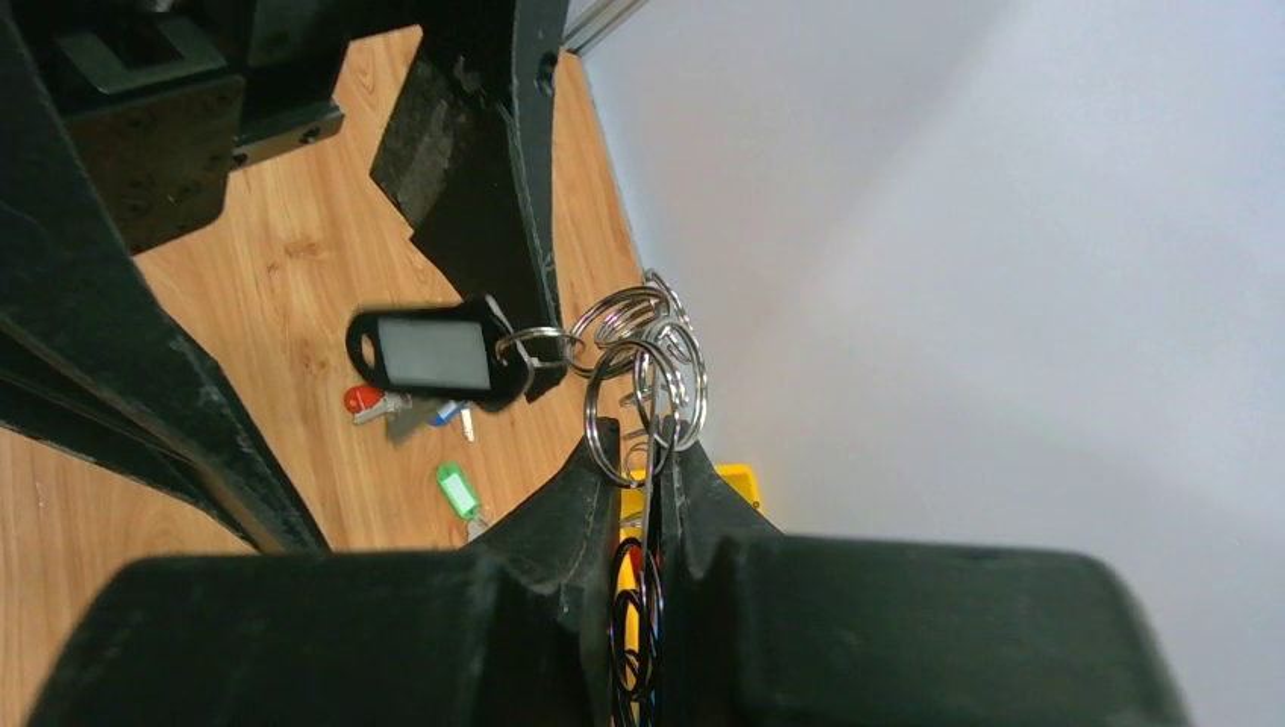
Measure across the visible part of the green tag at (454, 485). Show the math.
Physical size ≈ 4.7 cm
Edges: (442, 465), (473, 515)
Size in pixels = √((473 − 442)² + (515 − 465)²) = 59 px
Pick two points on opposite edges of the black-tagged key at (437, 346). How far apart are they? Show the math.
Physical size ≈ 2.0 cm
Edges: (433, 308), (444, 398)
Size in pixels = √((444 − 433)² + (398 − 308)²) = 91 px
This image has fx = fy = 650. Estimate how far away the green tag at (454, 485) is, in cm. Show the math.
Depth = focal length × physical size ÷ size in pixels = 650 × 4.7 ÷ 59 = 51.8 cm
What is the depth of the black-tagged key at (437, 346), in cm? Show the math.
Depth = focal length × physical size ÷ size in pixels = 650 × 2.0 ÷ 91 = 14.3 cm
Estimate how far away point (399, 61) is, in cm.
62.3
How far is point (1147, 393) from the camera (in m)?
0.54
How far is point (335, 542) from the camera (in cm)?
43.8
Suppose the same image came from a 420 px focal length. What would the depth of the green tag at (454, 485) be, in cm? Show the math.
Depth = focal length × physical size ÷ size in pixels = 420 × 4.7 ÷ 59 = 33.5 cm
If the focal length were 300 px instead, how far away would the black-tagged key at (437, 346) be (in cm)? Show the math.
Depth = focal length × physical size ÷ size in pixels = 300 × 2.0 ÷ 91 = 6.6 cm
